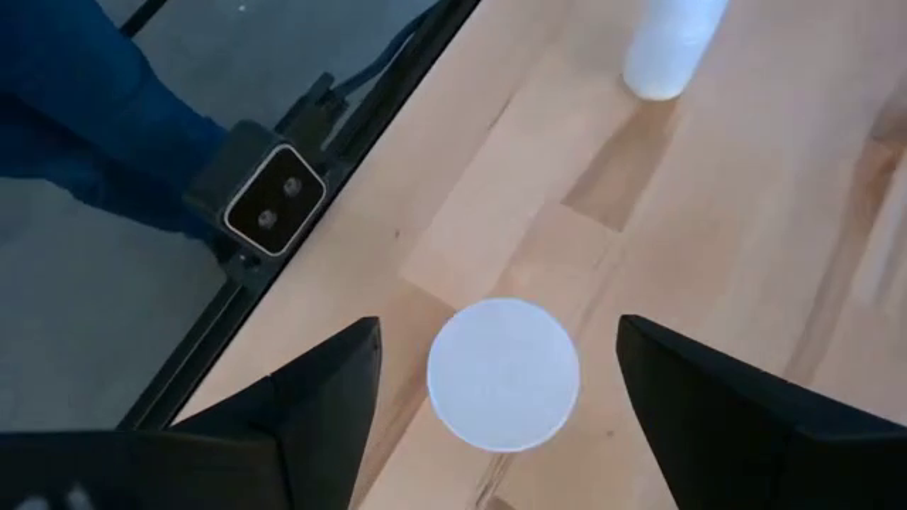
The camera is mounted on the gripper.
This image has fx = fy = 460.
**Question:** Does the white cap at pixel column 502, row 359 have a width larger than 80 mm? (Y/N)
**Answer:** N

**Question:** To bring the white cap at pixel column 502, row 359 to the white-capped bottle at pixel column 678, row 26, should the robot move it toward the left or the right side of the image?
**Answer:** right

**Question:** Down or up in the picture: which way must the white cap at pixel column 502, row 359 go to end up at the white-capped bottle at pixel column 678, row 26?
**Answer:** up

